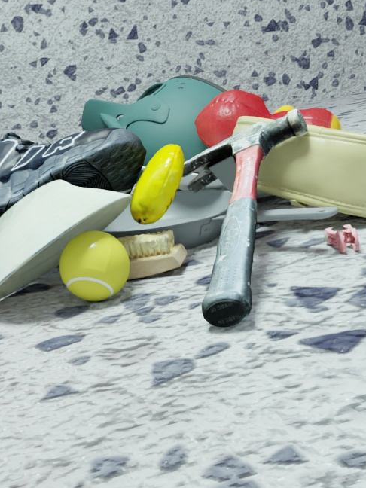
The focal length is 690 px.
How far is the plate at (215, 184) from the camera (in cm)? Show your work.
Edge pixels: (142, 167), (271, 195)
Real size ≈ 18.9 cm
Size in pixels = sqrt((271 - 142)^2 + (195 - 167)^2) = 132 px
Depth = focal length * real size / size in pixels = 690 * 18.9 / 132 = 98.8 cm
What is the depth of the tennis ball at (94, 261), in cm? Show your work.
Edge pixels: (59, 265), (129, 265)
Real size ≈ 6.6 cm
Size in pixels = 129 - 59 = 70 px
Depth = focal length * real size / size in pixels = 690 * 6.6 / 70 = 65.1 cm
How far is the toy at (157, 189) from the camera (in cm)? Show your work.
Edge pixels: (177, 144), (138, 223)
Real size ≈ 9.3 cm
Size in pixels = sqrt((177 - 138)^2 + (223 - 144)^2) = 88 px
Depth = focal length * real size / size in pixels = 690 * 9.3 / 88 = 72.9 cm
